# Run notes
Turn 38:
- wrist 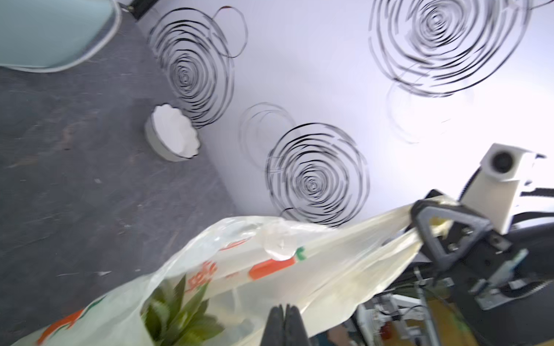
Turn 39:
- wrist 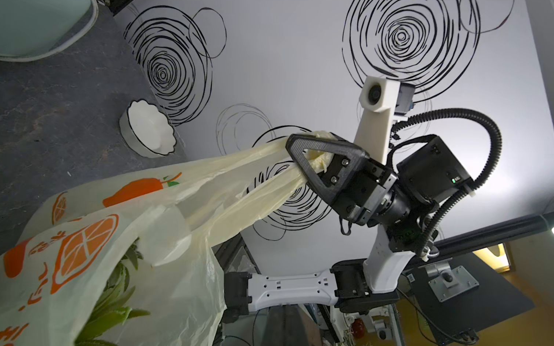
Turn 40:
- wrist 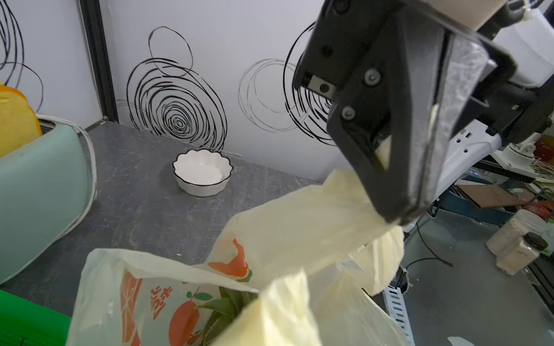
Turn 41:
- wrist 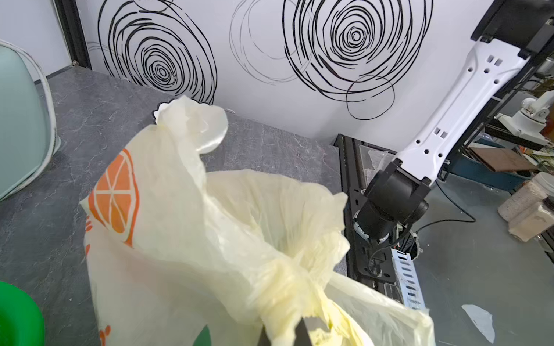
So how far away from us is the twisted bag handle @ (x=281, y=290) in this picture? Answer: 8.1 centimeters.
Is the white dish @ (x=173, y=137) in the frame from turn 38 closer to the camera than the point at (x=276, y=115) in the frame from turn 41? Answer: Yes.
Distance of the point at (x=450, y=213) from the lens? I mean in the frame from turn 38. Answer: 23.7 centimeters.
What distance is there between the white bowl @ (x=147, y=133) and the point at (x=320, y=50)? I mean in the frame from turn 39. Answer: 50.2 centimeters.
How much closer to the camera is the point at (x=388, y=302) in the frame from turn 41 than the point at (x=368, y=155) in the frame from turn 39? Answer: 12.6 centimeters.
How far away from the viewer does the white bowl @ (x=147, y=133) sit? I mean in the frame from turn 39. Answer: 63.9 centimeters.
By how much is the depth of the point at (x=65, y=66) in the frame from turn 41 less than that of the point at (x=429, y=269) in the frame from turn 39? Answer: 12.5 centimeters.
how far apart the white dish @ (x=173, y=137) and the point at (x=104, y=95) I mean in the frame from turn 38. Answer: 15.3 centimeters.
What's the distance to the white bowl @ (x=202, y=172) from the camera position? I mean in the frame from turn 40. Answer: 64.0 centimeters.
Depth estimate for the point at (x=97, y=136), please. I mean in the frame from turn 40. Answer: 67.8 centimeters.
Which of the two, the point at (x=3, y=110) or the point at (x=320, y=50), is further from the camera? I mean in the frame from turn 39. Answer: The point at (x=320, y=50).
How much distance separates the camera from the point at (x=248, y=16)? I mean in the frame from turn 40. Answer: 59.7 centimeters.
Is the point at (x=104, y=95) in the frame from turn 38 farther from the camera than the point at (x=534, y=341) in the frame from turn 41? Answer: Yes.
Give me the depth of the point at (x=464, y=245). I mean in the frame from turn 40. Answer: 65.5 centimeters.
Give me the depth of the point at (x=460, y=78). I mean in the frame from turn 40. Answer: 9.7 centimeters.
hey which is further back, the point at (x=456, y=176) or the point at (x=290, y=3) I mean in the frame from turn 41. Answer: The point at (x=456, y=176).
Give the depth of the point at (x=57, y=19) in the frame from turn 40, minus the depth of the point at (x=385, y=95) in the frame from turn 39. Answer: 32.9 centimeters.
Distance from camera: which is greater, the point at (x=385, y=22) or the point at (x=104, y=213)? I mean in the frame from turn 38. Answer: The point at (x=385, y=22).
